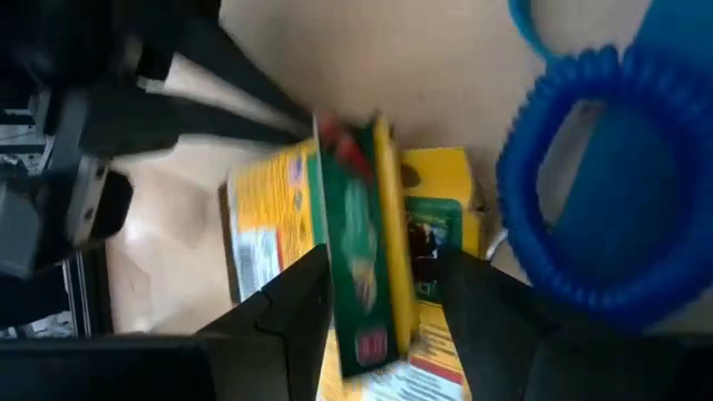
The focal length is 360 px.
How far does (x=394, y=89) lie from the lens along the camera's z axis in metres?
0.12

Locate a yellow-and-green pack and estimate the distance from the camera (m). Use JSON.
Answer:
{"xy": [359, 267], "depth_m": 0.101}

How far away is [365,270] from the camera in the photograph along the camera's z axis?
102 millimetres

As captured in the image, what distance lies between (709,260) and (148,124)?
0.14 m

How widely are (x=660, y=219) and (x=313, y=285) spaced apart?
0.248ft

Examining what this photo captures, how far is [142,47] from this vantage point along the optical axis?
124 mm

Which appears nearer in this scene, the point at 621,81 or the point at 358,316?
the point at 621,81

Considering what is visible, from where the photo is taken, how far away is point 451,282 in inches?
3.68

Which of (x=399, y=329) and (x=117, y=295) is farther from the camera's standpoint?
(x=117, y=295)

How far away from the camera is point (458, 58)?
10.8cm

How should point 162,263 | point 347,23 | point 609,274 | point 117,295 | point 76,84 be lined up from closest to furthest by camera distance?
point 609,274, point 76,84, point 347,23, point 162,263, point 117,295

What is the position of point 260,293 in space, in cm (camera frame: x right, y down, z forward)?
(-1.9, 1.9, 7.3)

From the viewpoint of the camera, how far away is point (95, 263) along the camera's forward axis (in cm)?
36.4

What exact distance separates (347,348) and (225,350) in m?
0.07

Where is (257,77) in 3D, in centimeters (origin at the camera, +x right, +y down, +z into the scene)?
(-3.6, -4.6, 13.5)

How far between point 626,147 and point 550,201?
0.85 inches

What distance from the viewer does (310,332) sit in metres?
0.08

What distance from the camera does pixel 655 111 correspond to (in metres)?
0.07
